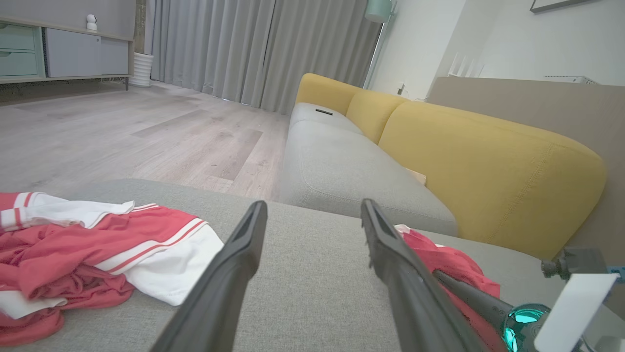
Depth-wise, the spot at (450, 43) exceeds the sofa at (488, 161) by 89 centimetres.
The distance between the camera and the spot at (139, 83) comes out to 270 centimetres.
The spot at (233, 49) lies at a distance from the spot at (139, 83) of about 129 centimetres.
